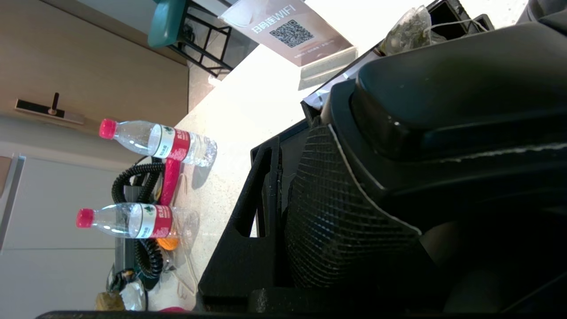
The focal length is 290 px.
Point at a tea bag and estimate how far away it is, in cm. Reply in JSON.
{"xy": [409, 30], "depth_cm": 22.1}
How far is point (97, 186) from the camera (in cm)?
179.0
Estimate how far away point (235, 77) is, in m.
0.615
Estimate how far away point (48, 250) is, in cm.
148.3
